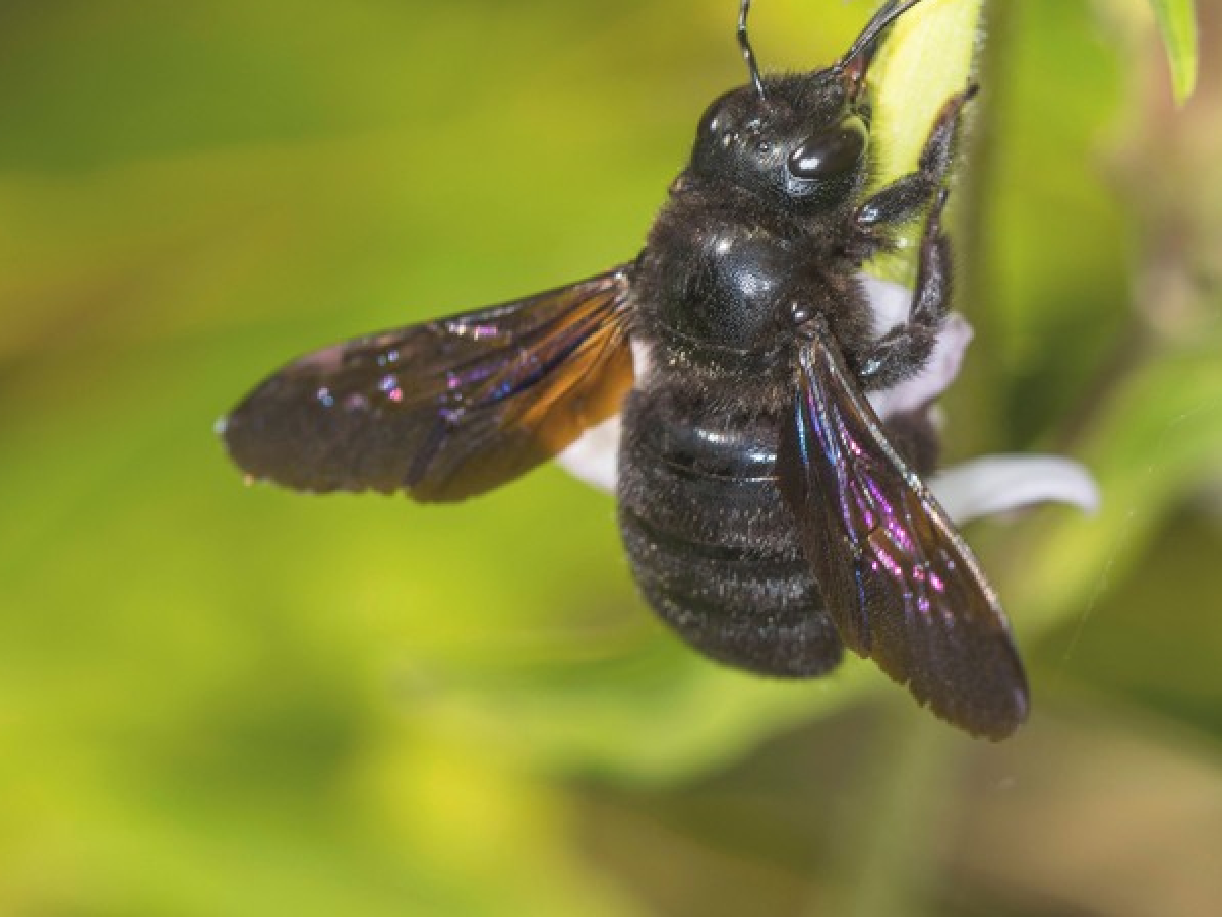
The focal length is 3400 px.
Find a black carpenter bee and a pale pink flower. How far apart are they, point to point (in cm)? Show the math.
Black carpenter bee: at (710, 403), depth ≈ 12.0 cm
Pale pink flower: at (907, 397), depth ≈ 12.3 cm
Difference across the image ≈ 0.7 cm
Depth difference = 12.3 - 12.0 = 0.3 cm
Distance = √(difference across the image² + depth difference²) = √(0.7² + 0.3²) = 0.8 cm
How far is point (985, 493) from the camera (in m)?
0.127
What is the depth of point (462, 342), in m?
0.127
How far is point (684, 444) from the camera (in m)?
0.120
